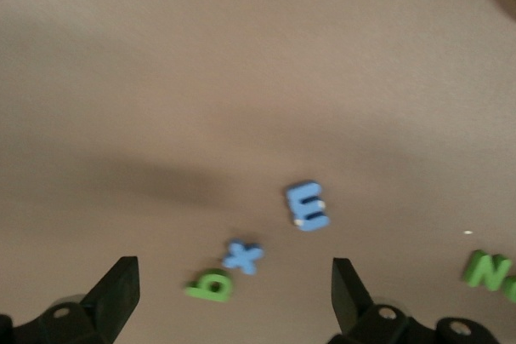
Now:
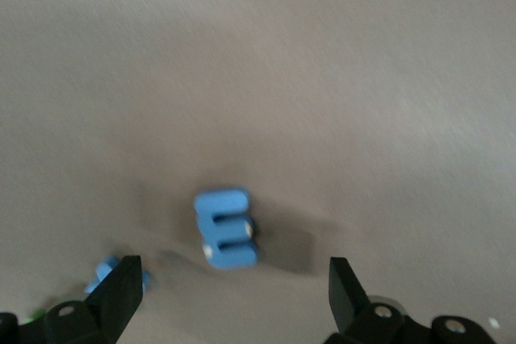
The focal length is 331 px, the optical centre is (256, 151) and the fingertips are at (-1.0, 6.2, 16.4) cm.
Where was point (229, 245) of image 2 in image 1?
[312, 215]
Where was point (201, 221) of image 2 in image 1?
[293, 205]
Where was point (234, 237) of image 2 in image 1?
[315, 211]
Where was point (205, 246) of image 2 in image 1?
[298, 219]
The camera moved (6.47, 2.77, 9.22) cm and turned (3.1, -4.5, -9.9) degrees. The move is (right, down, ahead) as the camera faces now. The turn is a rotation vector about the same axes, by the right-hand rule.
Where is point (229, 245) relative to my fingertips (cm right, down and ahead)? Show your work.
Match in image 1: (312, 215)
Lens distortion: small
With the camera's turn undone = (312, 215) rotated by (-3.1, 4.5, 9.9) degrees = (326, 246)
Disparity in x = 326 - 229 = 97 px
Pixels from centre = 326 - 256 = 70 px
Depth = (focal length · move right - pixels from centre · move ahead) / disparity = (331 · 6.47 - 70 · 9.22) / 97 = (2141.57 - 645.4) / 97 = 1496.17 / 97 = 15.4 cm
Right of the camera = (x - centre x) · depth / focal length = (229 - 256) · 15.4 / 331 = -1.3 cm
Down from the camera = (y - centre y) · depth / focal length = (245 - 151) · 15.4 / 331 = 4.4 cm
From the fingertips = (right, down, depth) - fingertips = (-1.3, 4.4, 15.4) - (-1.0, 6.2, 16.4) = (-0.3, -1.8, -1.0) cm
Is that point where the fingertips would close? no
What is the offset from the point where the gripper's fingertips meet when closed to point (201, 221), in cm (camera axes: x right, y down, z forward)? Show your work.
Match in image 1: (293, 205)
Lens distortion: small
With the camera's turn undone = (293, 205) rotated by (-3.1, 4.5, 9.9) degrees = (308, 232)
Disparity in x = 308 - 201 = 107 px
Pixels from centre = 308 - 256 = 52 px
Depth = (focal length · move right - pixels from centre · move ahead) / disparity = (331 · 6.47 - 52 · 9.22) / 107 = (2141.57 - 479.44) / 107 = 1662.13 / 107 = 15.5 cm
Right of the camera = (x - centre x) · depth / focal length = (201 - 256) · 15.5 / 331 = -2.6 cm
Down from the camera = (y - centre y) · depth / focal length = (221 - 151) · 15.5 / 331 = 3.3 cm
From the fingertips = (right, down, depth) - fingertips = (-2.6, 3.3, 15.5) - (-1.0, 6.2, 16.4) = (-1.6, -2.9, -0.9) cm
Is that point where the fingertips would close? no
